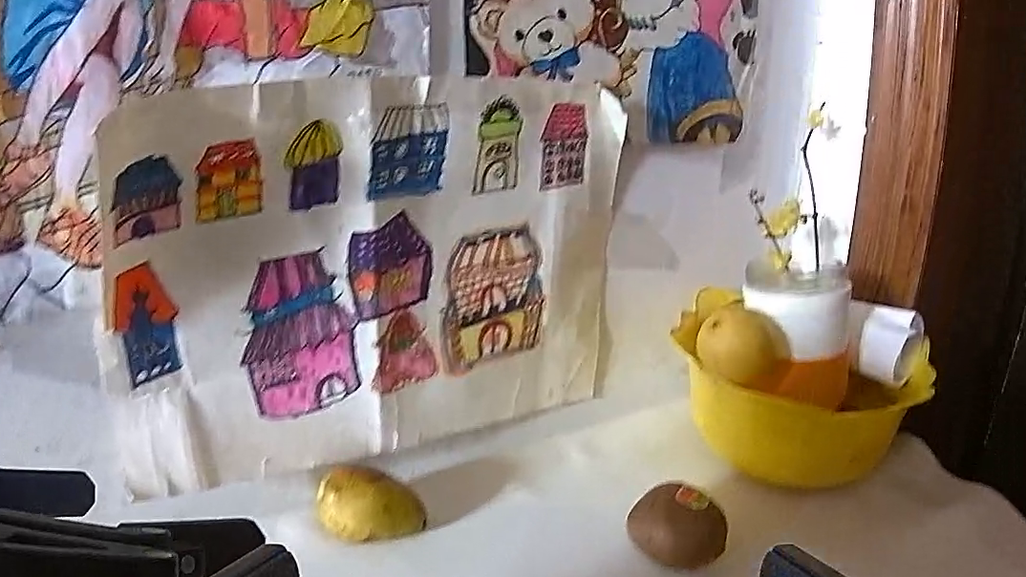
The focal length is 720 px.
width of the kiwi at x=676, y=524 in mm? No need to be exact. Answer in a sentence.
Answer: The kiwi at x=676, y=524 has a width of 62 mm.
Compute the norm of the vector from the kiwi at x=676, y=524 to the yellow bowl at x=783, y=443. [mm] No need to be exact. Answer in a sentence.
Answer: Measured in 3D, the distance from the kiwi at x=676, y=524 to the yellow bowl at x=783, y=443 is 107 mm.
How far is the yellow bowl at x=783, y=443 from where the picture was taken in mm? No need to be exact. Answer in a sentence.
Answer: The yellow bowl at x=783, y=443 is at a depth of 479 mm.
